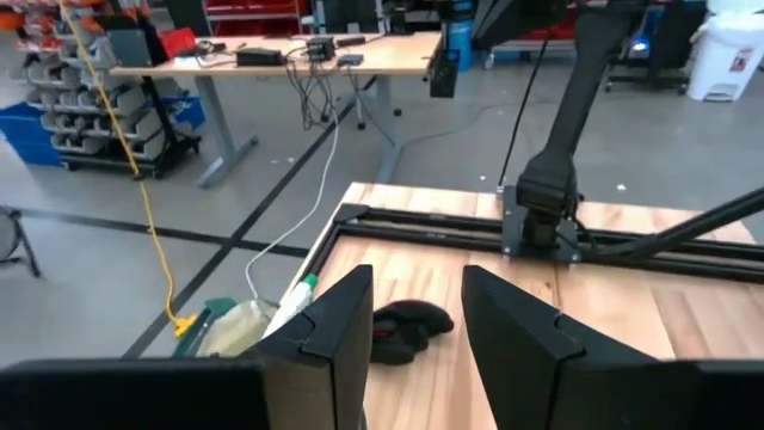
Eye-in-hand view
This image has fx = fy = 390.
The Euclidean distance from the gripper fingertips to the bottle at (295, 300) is 0.316 m.
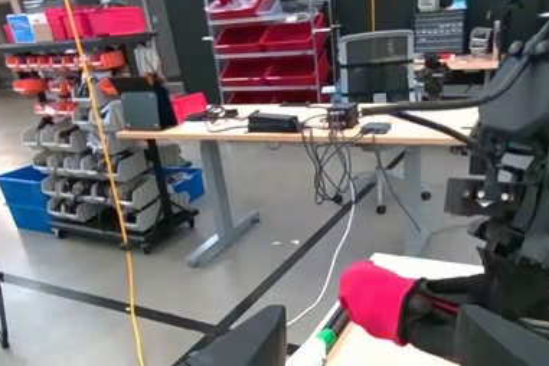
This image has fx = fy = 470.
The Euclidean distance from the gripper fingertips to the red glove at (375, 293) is 0.312 m.
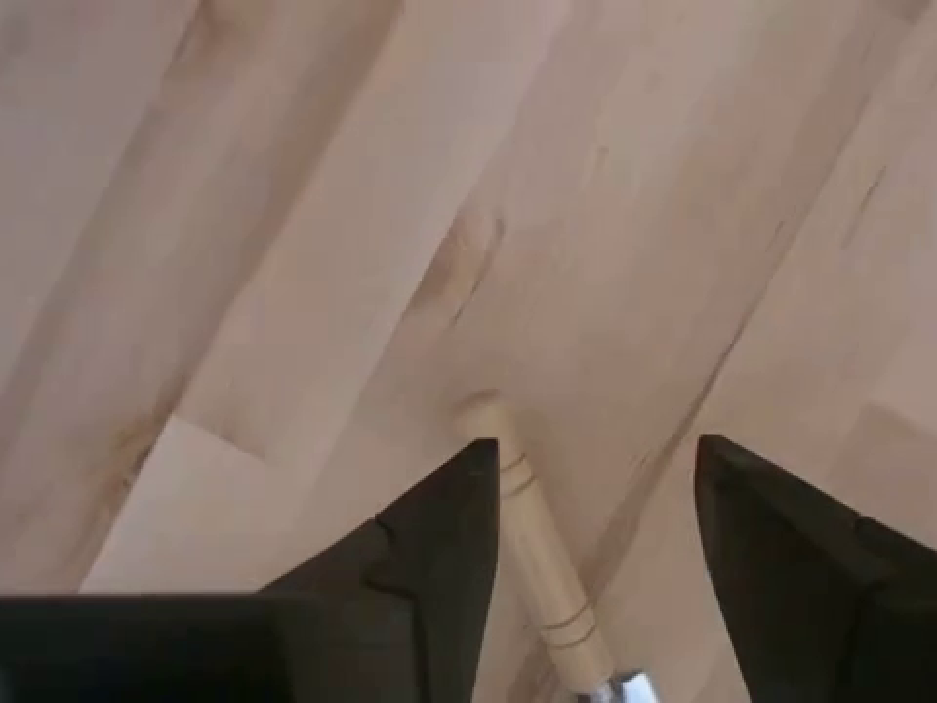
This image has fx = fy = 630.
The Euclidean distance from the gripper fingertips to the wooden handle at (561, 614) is 0.096 m.
